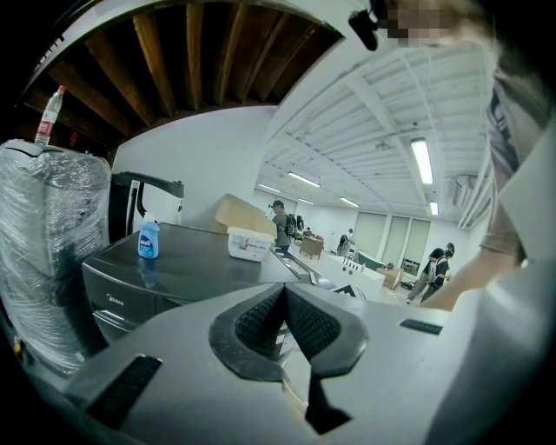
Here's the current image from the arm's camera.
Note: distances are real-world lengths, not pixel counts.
distance between the spot at pixel (x=310, y=152) and the spot at pixel (x=343, y=193):
273 cm
the spot at pixel (x=336, y=242) vs the spot at pixel (x=297, y=150) nearer:
The spot at pixel (x=297, y=150)
lens-to-spot at pixel (x=310, y=152) distance:
261 cm
the spot at pixel (x=343, y=193) z distance from camera:
465 cm
